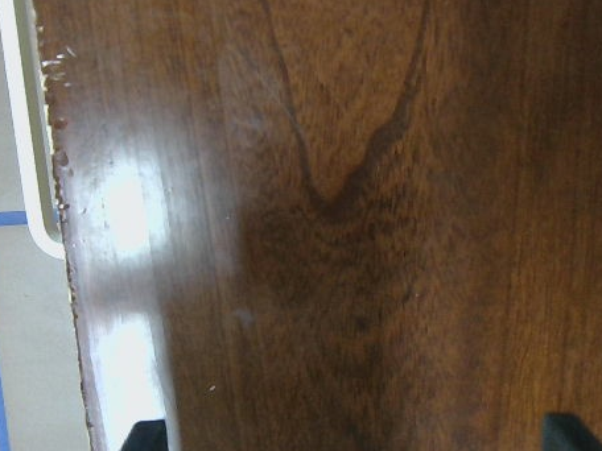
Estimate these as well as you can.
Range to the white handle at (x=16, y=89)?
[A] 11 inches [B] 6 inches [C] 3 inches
A

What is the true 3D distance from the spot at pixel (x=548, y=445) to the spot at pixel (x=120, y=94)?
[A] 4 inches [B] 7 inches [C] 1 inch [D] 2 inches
B

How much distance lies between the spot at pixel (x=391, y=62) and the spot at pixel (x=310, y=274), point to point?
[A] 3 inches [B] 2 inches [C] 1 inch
A

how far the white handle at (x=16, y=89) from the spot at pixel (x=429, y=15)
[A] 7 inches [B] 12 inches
A

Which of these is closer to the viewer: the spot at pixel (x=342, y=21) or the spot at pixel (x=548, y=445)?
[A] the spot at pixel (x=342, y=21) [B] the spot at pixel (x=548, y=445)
B

